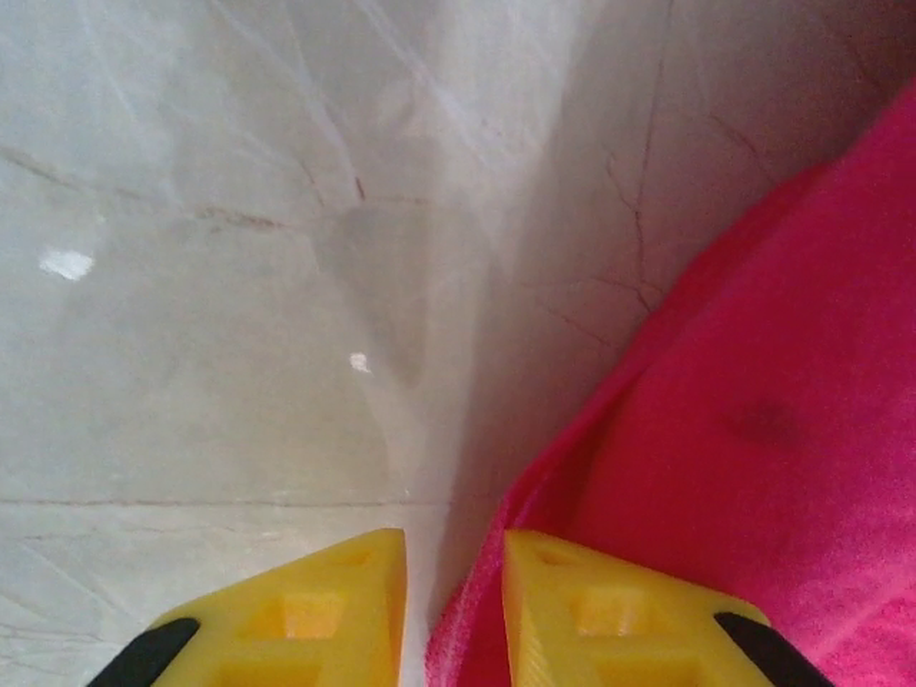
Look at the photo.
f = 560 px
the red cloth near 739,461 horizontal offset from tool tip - 4 centimetres to the right
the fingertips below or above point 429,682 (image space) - above
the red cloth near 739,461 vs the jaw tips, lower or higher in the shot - higher
